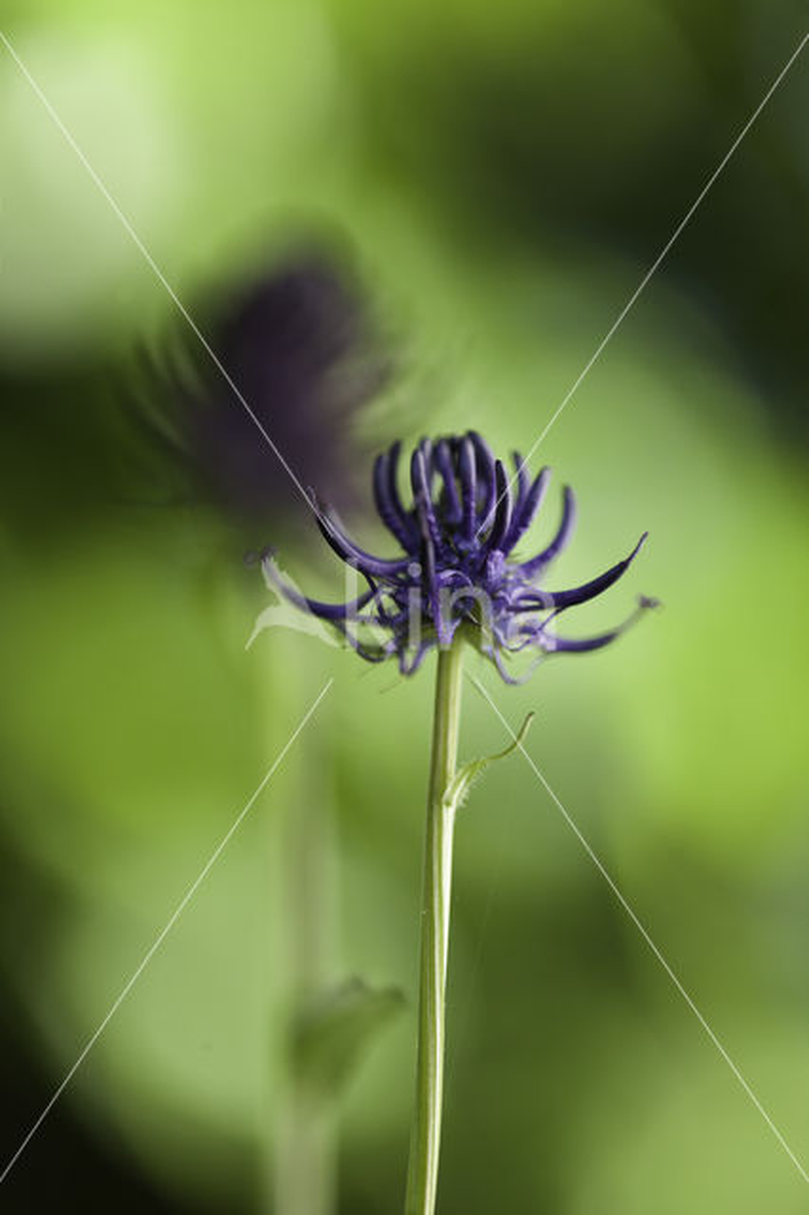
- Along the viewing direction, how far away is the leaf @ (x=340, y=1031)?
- 0.135 m
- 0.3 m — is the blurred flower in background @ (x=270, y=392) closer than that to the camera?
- Yep
